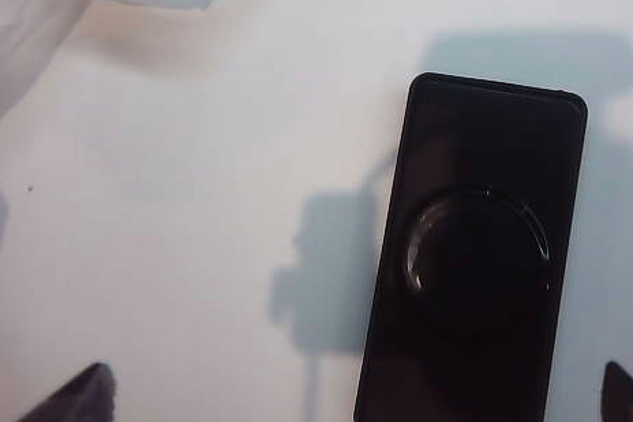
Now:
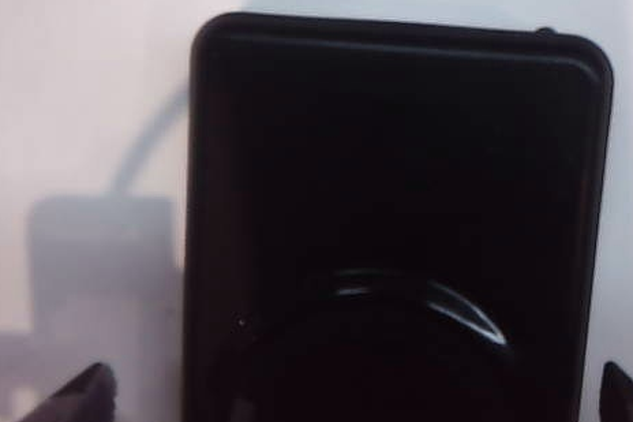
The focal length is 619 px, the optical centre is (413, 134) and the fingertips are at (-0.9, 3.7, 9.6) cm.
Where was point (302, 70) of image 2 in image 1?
[456, 97]
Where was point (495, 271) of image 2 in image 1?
[533, 184]
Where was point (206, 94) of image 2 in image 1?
[415, 105]
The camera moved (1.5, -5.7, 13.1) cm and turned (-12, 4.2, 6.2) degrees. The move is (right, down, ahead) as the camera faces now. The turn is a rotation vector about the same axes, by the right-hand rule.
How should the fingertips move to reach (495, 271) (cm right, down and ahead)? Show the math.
Same point in image 1: (533, 184)
Lens distortion: small
Corrected for the turn = (533, 184) rotated by (12, -4.2, -6.2) degrees = (485, 43)
Disparity in y = 43 - 271 = -228 px
Pixels from centre = 43 - 134 = -91 px
Depth = (focal length · move down - pixels from centre · move ahead) / disparity = (619 · (-5.7) - (-91) · 13.1) / (-228) = (-3528.3 - (-1192.1)) / (-228) = -2336.2 / (-228) = 10.2 cm
Right of the camera = (x - centre x) · depth / focal length = (495 - 413) · 10.2 / 619 = 1.4 cm
Down from the camera = (y - centre y) · depth / focal length = (271 - 134) · 10.2 / 619 = 2.3 cm
From the fingertips = (right, down, depth) - fingertips = (1.4, 2.3, 10.2) - (-0.9, 3.7, 9.6) = (2.3, -1.4, 0.6) cm
Is that point where the fingertips would close? maybe
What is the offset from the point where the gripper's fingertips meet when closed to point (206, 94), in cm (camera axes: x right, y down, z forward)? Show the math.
Same point in image 1: (415, 105)
Lens distortion: small
Corrected for the turn = (415, 105) rotated by (12, -4.2, -6.2) degrees = (358, -26)
Disparity in x = 358 - 206 = 152 px
Pixels from centre = 358 - 413 = -55 px
Depth = (focal length · move right - pixels from centre · move ahead) / disparity = (619 · 1.5 - (-55) · 13.1) / 152 = (928.5 - (-720.5)) / 152 = 1649 / 152 = 10.8 cm
Right of the camera = (x - centre x) · depth / focal length = (206 - 413) · 10.8 / 619 = -3.6 cm
Down from the camera = (y - centre y) · depth / focal length = (94 - 134) · 10.8 / 619 = -0.7 cm
From the fingertips = (right, down, depth) - fingertips = (-3.6, -0.7, 10.8) - (-0.9, 3.7, 9.6) = (-2.7, -4.4, 1.2) cm
Is that point where the fingertips would close? no
